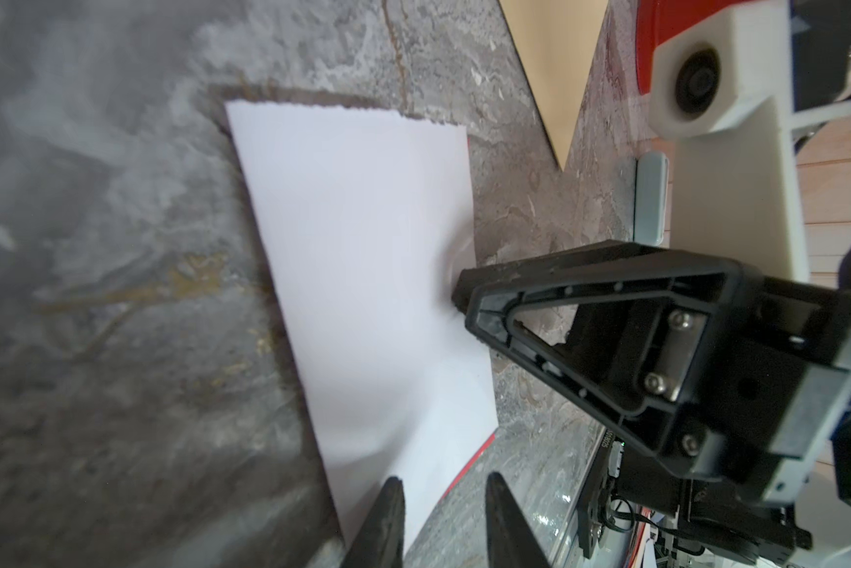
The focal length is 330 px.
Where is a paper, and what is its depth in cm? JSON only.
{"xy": [358, 181], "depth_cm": 8.9}
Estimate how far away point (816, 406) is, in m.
0.091
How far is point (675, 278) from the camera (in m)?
0.106
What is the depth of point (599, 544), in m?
0.387
